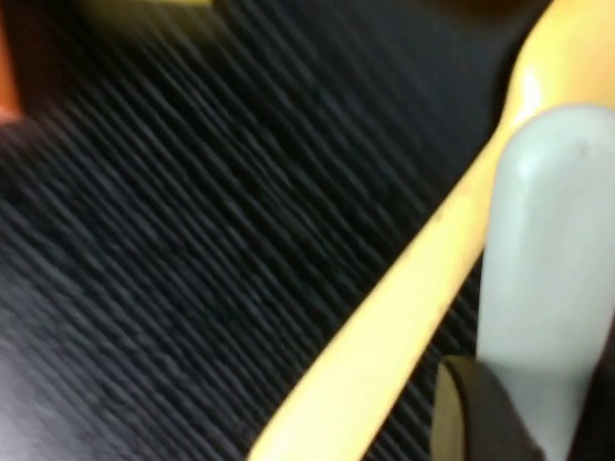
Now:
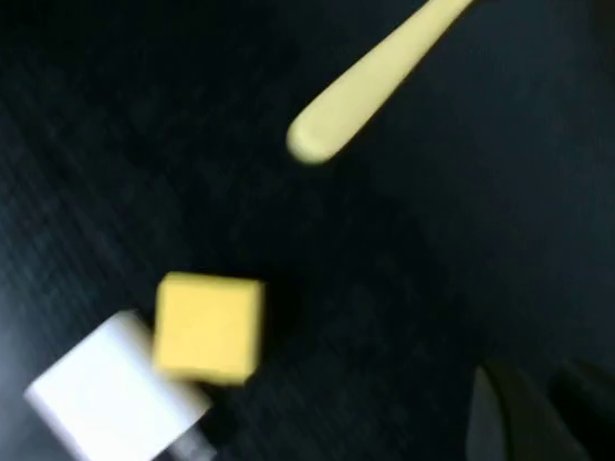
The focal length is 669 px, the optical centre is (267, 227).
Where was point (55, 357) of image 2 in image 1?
out of view
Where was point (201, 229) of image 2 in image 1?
out of view
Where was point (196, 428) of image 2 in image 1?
out of view
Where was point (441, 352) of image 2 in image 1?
out of view
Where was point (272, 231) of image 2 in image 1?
out of view
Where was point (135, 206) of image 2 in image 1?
out of view
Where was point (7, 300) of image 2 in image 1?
out of view
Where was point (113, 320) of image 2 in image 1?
out of view
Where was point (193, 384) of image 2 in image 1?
out of view
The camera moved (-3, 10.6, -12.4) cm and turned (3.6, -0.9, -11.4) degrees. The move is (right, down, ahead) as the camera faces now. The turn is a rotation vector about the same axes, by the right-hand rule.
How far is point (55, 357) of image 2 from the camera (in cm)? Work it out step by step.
Same point in image 1: out of view, so can't triangulate
Depth ~ 29.8 cm
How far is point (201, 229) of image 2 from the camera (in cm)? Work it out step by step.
Same point in image 1: out of view, so can't triangulate
Depth ~ 30.0 cm
